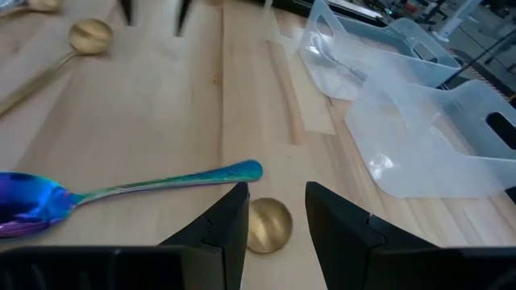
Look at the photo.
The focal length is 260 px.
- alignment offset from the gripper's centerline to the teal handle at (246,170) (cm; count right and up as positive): (-2, -4)
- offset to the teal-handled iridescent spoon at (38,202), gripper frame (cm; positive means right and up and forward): (-13, -3, 3)
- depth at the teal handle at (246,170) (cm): 23
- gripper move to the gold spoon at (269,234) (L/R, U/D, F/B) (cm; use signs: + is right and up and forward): (0, -7, 6)
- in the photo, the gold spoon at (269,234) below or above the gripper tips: below
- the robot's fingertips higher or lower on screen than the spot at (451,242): higher
